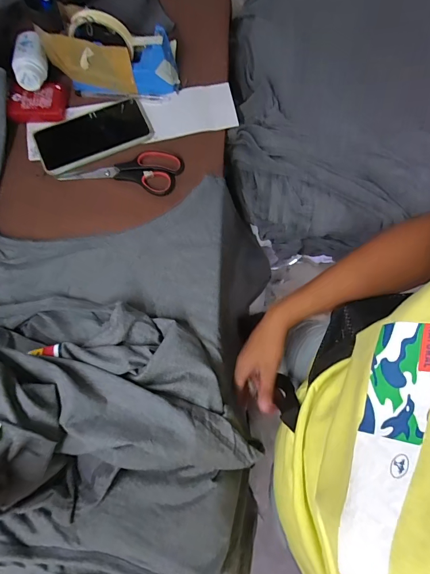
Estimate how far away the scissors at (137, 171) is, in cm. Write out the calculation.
Edges: (59, 176), (169, 194)
Real size across the line of sight ≈ 16.5 cm
Apparent size = √((169 - 59)² + (194 - 176)²) = 111 px
Focal length ≈ 340 px
Distance from the camera = focal length · real size / apparent size = 340 · 16.5 / 111 = 50.5 cm
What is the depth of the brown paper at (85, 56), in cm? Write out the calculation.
Edges: (34, 28), (137, 95)
Real size across the line of sight ≈ 17.9 cm
Apparent size = √((137 - 34)² + (95 - 28)²) = 123 px
Distance from the camera = focal length · real size / apparent size = 340 · 17.9 / 123 = 49.5 cm
